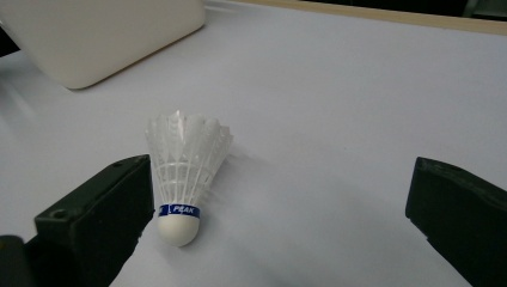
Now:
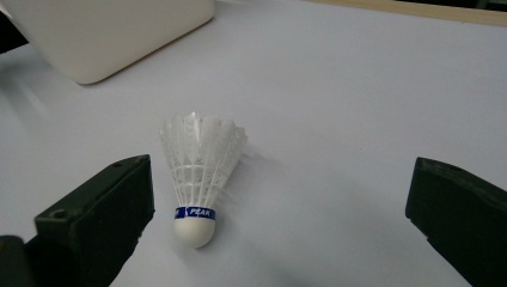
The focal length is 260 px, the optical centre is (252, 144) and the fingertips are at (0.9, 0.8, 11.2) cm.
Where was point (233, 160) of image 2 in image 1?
[218, 159]
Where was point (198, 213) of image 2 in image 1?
[182, 210]
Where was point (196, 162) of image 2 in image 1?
[180, 159]
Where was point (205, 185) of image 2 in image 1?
[189, 183]
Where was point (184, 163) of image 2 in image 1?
[168, 161]
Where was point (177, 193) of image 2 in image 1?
[161, 191]
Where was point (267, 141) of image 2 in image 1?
[254, 142]
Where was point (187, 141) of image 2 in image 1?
[171, 139]
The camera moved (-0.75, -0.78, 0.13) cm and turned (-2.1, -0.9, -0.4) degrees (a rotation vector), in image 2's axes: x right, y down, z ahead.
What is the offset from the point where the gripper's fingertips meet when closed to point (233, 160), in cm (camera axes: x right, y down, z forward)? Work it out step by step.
Match in image 1: (218, 159)
Lens distortion: small
Without the rotation = (218, 159) rotated by (2.1, 0.9, 0.4) degrees = (222, 149)
Parallax in x = 222 − 233 = -11 px
Pixels from centre = 222 − 252 = -30 px
Depth = (focal length × move right − pixels from centre × move ahead) ÷ parallax = (260 × (-0.75) − (-30) × 0.13) ÷ (-11) = (-195 − (-3.9)) ÷ (-11) = -191.1 ÷ (-11) = 17.4 cm
Right of the camera = (x − centre x) × depth ÷ focal length = (233 − 252) × 17.4 ÷ 260 = -1.3 cm
Down from the camera = (y − centre y) × depth ÷ focal length = (160 − 144) × 17.4 ÷ 260 = 1.1 cm
From the fingertips = (right, down, depth) − fingertips = (-1.3, 1.1, 17.4) − (0.9, 0.8, 11.2) = (-2.2, 0.3, 6.2) cm
Between the fingers? no
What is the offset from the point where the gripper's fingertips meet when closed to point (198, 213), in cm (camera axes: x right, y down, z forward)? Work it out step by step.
Match in image 1: (182, 210)
Lens distortion: small
Without the rotation = (182, 210) rotated by (2.1, 0.9, 0.4) degrees = (187, 199)
Parallax in y = 199 − 213 = -14 px
Pixels from centre = 199 − 144 = 55 px
Depth = (focal length × move down − pixels from centre × move ahead) ÷ parallax = (260 × (-0.78) − 55 × 0.13) ÷ (-14) = (-202.8 − 7.15) ÷ (-14) = -209.95 ÷ (-14) = 15.0 cm
Right of the camera = (x − centre x) × depth ÷ focal length = (198 − 252) × 15.0 ÷ 260 = -3.1 cm
Down from the camera = (y − centre y) × depth ÷ focal length = (213 − 144) × 15.0 ÷ 260 = 4.0 cm
From the fingertips = (right, down, depth) − fingertips = (-3.1, 4.0, 15.0) − (0.9, 0.8, 11.2) = (-4.0, 3.2, 3.8) cm
Between the fingers? no
